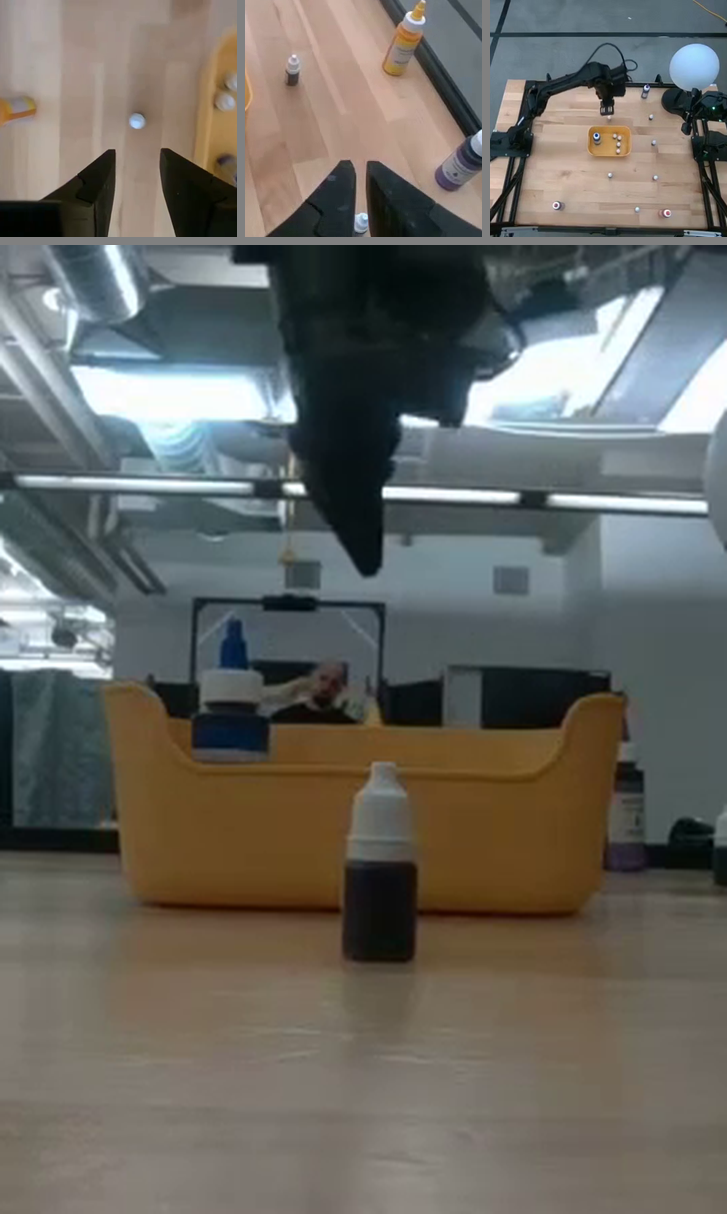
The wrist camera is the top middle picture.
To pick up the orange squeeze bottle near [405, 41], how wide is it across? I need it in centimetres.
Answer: ~3.7 cm
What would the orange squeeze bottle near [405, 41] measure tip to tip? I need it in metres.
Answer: ~0.113 m
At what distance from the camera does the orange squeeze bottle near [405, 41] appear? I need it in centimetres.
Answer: ~44.0 cm
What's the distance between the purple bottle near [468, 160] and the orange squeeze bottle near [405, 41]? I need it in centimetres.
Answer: ~18.5 cm
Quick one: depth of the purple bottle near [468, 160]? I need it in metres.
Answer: ~0.344 m
